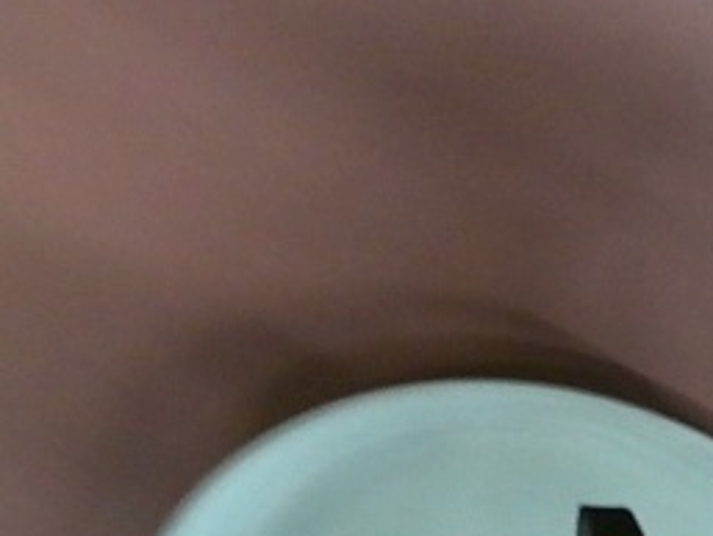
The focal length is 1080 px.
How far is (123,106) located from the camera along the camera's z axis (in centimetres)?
27.4

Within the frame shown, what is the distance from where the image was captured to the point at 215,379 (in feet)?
0.96

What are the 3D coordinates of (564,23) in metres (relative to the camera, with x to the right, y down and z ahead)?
(0.049, -0.057, 0.247)

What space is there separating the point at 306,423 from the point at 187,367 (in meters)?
0.05

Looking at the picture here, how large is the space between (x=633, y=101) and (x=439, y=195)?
5.2 centimetres

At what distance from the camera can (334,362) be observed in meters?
0.29

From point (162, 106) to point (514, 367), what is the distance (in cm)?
11.1

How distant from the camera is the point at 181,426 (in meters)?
0.30

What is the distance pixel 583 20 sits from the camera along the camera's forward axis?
0.25m

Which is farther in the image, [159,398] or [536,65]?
[159,398]

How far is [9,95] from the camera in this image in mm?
279

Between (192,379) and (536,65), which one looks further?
(192,379)

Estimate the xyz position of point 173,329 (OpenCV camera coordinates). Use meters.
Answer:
(-0.049, 0.016, 0.292)

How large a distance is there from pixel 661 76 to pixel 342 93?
76 mm

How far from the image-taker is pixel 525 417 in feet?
0.87

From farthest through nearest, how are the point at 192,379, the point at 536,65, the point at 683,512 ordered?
the point at 192,379 → the point at 683,512 → the point at 536,65

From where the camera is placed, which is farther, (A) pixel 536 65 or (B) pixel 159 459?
(B) pixel 159 459

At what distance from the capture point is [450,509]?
11.21 inches

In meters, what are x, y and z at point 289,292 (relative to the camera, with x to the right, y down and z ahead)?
(-0.017, 0.006, 0.282)

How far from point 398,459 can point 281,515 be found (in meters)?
0.04

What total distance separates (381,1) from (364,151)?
37 mm

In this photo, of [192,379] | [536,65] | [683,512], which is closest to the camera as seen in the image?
[536,65]

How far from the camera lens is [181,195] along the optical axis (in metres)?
0.28
